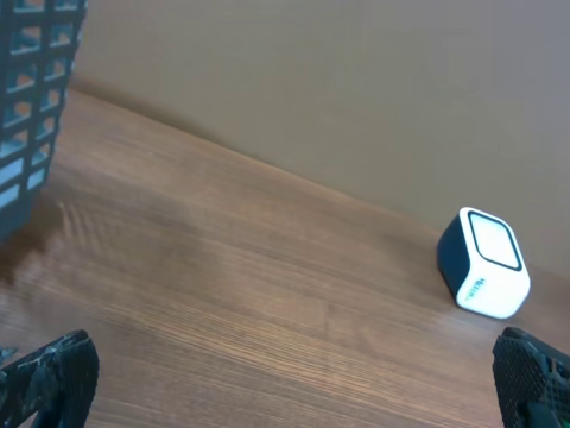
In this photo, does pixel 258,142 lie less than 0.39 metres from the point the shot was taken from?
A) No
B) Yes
A

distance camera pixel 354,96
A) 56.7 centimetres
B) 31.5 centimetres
A

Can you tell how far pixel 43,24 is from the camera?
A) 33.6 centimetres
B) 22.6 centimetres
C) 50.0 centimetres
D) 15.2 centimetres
B

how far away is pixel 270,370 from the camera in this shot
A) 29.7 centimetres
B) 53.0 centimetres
A

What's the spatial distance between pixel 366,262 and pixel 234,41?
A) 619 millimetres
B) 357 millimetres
B

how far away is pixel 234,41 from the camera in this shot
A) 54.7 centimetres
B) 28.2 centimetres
A

